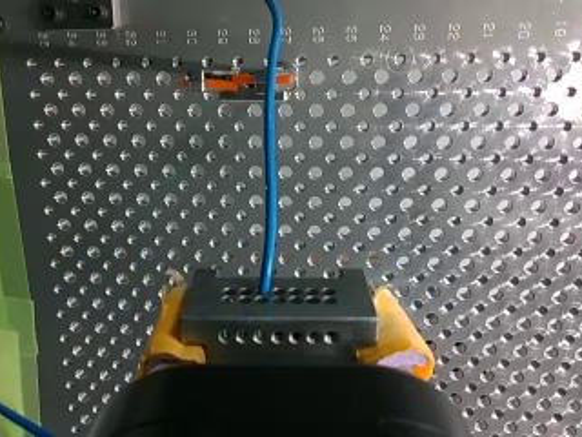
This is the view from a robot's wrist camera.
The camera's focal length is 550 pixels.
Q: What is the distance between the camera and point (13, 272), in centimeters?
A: About 40.2cm
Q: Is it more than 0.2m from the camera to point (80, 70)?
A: Yes
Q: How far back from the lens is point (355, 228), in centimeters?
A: About 36.9cm
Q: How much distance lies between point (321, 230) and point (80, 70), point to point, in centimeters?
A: About 19.1cm
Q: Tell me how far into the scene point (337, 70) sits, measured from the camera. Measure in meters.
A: About 0.345m
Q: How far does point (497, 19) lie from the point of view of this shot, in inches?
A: About 13.0in
